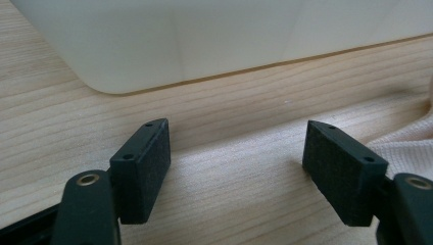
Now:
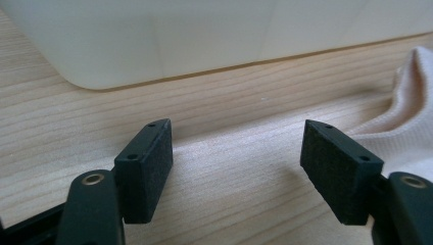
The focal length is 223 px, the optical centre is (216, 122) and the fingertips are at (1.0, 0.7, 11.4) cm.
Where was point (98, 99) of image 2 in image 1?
[118, 103]
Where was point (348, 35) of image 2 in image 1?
[378, 32]
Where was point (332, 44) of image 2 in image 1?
[360, 42]
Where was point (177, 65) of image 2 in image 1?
[197, 68]
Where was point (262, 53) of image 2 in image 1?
[286, 54]
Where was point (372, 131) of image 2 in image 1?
[411, 138]
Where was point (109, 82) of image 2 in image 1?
[128, 86]
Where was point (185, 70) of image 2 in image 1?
[205, 72]
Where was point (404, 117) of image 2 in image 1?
out of view
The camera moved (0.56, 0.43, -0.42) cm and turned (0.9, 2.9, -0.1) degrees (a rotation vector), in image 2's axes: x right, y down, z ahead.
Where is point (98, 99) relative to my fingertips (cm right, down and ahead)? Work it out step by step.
Match in image 1: (118, 103)
Lens distortion: small
With the camera's turn undone = (118, 103) rotated by (-0.9, -2.9, 0.1) degrees = (104, 106)
Parallax in y = 106 - 99 = 7 px, too small to triangulate
Depth ≈ 12.4 cm
Right of the camera = (x - centre x) · depth / focal length = (98 - 216) · 12.4 / 223 = -6.6 cm
Down from the camera = (y - centre y) · depth / focal length = (99 - 122) · 12.4 / 223 = -1.3 cm
From the fingertips = (right, down, depth) - fingertips = (-6.6, -1.3, 12.4) - (1.0, 0.7, 11.4) = (-7.6, -2.0, 1.0) cm
Would the fingertips close on that exact spot? no
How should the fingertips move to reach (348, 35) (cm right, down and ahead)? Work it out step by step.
Match in image 1: (378, 32)
Lens distortion: small
With the camera's turn undone = (378, 32) rotated by (-0.9, -2.9, 0.1) degrees = (361, 39)
Parallax in x = 361 - 348 = 13 px
Pixels from centre = 361 - 216 = 145 px
Depth = (focal length · move right - pixels from centre · move ahead) / parallax = (223 · 0.56 - 145 · (-0.42)) / 13 = (124.88 - (-60.9)) / 13 = 185.78 / 13 = 14.3 cm
Right of the camera ≈ 8.6 cm
Down from the camera ≈ -5.7 cm
From the fingertips = (right, down, depth) - fingertips = (8.6, -5.7, 14.3) - (1.0, 0.7, 11.4) = (7.6, -6.4, 2.9) cm
Would the fingertips close on that exact spot? no
